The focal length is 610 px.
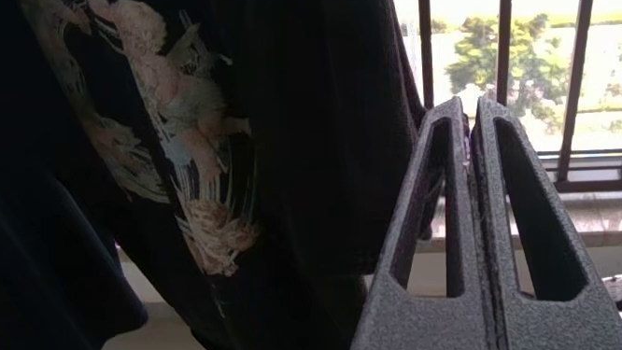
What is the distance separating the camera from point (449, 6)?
3.102 ft

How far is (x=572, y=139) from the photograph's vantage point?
1118 mm

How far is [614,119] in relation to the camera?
1.068m

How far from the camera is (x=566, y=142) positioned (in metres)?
1.065
